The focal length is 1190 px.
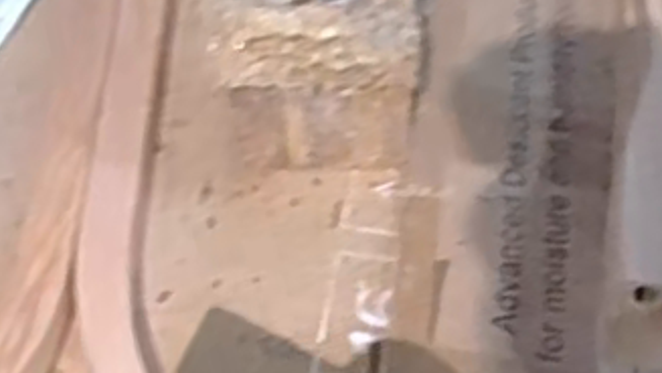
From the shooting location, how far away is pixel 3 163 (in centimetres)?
71.9

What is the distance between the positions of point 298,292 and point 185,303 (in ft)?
0.209

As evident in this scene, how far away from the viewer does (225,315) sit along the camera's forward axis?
0.672 meters

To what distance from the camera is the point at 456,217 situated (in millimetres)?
690

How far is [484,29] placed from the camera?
0.768 meters

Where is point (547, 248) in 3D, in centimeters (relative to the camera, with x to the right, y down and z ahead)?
(12.2, 3.4, 68.0)

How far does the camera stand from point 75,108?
2.387 ft

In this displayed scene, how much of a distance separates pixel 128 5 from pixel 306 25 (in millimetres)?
211

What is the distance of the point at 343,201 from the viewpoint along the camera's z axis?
0.709 metres

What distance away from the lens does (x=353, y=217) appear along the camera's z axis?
2.302 ft

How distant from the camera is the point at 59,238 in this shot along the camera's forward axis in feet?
2.188

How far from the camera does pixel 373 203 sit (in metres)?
0.703

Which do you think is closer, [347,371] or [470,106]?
[347,371]

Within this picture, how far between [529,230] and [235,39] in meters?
0.207

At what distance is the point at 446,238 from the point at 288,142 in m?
0.107

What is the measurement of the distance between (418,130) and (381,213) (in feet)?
0.210

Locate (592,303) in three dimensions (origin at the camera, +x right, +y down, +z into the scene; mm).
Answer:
(142, 63, 659)

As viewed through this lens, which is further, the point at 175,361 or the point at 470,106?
the point at 470,106

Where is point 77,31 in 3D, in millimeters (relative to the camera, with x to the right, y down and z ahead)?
(-163, -100, 761)

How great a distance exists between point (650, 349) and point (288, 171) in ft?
0.790
